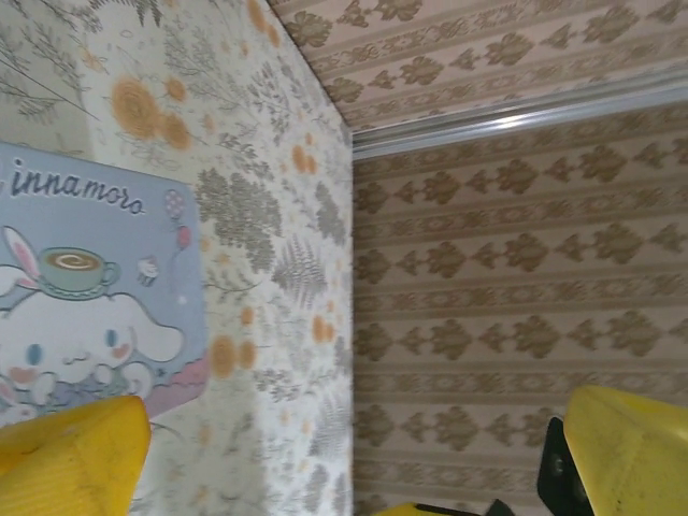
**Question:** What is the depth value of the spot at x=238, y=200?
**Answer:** Roughly 43.4 cm.

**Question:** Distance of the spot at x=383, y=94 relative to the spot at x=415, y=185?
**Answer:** Straight line: 17.9 cm.

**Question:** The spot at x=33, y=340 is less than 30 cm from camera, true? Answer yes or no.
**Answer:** Yes

